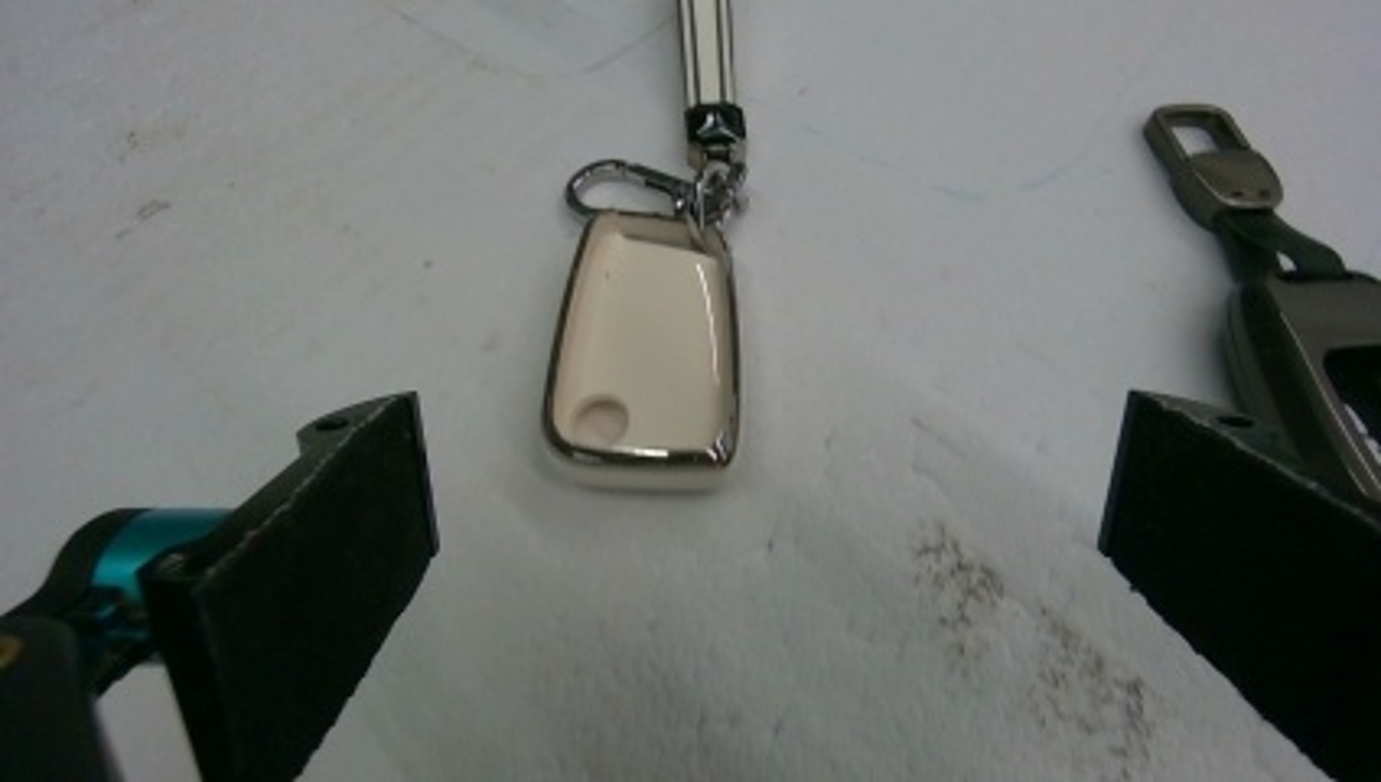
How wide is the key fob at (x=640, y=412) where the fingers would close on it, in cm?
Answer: Close to 3.8 centimeters.
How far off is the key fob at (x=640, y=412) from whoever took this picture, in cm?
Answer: 14.4 centimeters from the camera.
